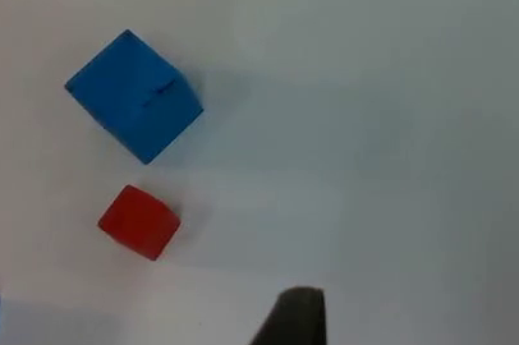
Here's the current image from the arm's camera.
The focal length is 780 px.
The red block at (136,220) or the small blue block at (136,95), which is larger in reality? small blue block
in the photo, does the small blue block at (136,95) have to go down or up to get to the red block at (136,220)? down
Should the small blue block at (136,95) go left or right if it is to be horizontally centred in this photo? right
